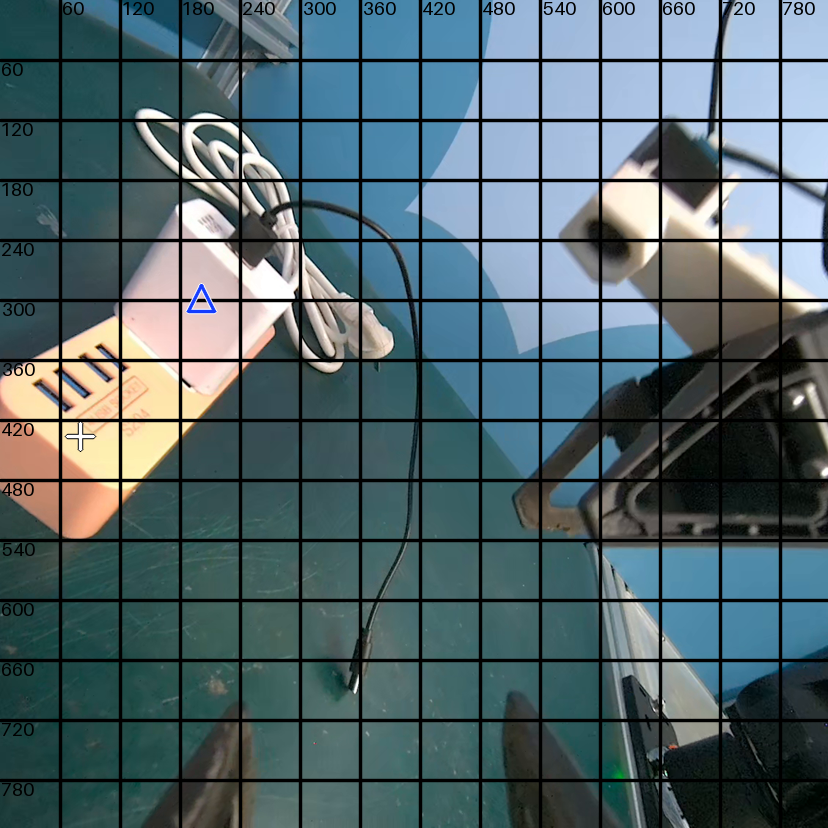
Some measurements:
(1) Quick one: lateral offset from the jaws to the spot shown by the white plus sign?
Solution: Left by 9 centimeters.
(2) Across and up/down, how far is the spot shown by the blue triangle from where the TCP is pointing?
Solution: Left by 7 centimeters and up by 4 centimeters.
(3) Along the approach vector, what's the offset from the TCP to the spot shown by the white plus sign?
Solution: 7 centimeters.
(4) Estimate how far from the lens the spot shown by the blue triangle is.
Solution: 18 centimeters.
